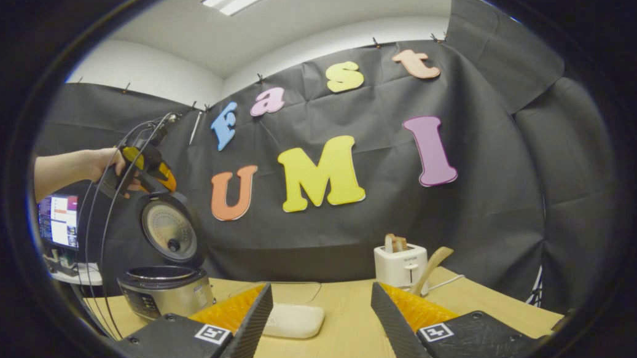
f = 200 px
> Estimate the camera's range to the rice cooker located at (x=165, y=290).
It's 26 cm away.
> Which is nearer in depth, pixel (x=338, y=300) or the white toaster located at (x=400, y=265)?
Looks like the white toaster located at (x=400, y=265).
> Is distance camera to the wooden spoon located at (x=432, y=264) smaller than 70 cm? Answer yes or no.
Yes.
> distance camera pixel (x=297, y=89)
107 cm from the camera.
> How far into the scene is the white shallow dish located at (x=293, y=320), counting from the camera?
33 cm, roughly.
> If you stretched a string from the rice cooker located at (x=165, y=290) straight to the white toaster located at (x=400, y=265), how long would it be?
Roughly 55 cm in a straight line.
